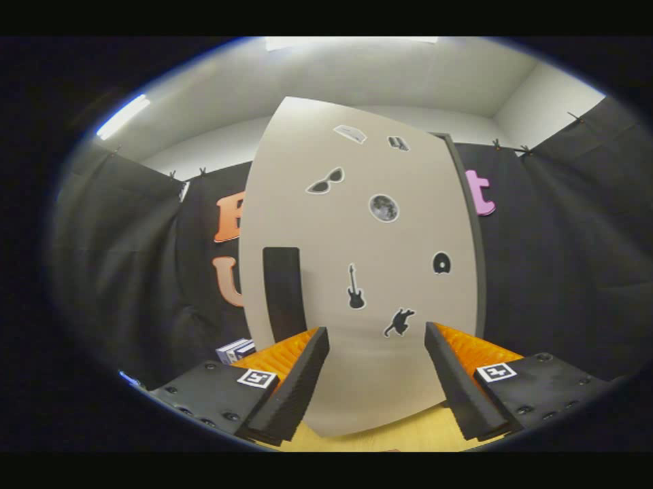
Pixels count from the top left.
point (241,166) or point (252,388) nearer to camera
Answer:
point (252,388)
Taking 4 centimetres as the threshold, is point (274,382) beyond it from the camera? Yes or no?
Answer:
yes
i need the depth for the small square black-and-white marker at pixel (256,377)
Not visible? Then just say "can't see it".
Answer:
8 centimetres
